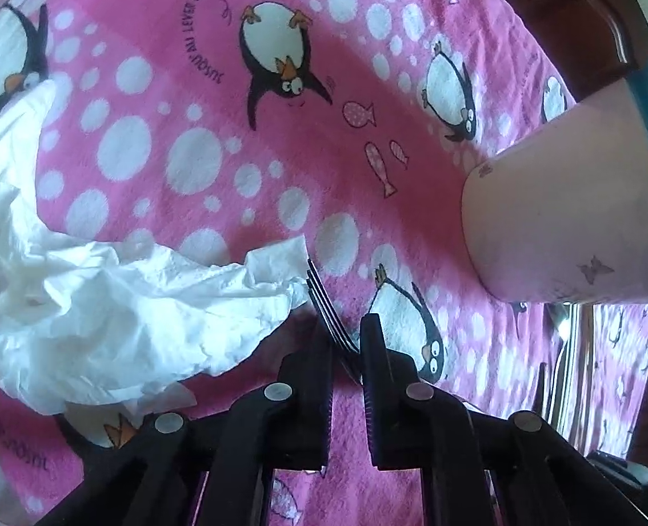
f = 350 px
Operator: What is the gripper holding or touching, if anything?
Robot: A metal fork
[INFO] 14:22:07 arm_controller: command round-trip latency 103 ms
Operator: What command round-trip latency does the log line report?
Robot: The log line reports a latency of 103 ms.
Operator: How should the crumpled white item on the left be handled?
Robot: Pinch it gently and lift it slowly, since it looks thin and could tear.
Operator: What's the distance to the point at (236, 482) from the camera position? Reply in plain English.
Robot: The depth is 5.5 cm.
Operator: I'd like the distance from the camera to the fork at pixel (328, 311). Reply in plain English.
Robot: Approximately 12.0 cm.
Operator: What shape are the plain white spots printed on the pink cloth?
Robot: They are round or slightly oval.
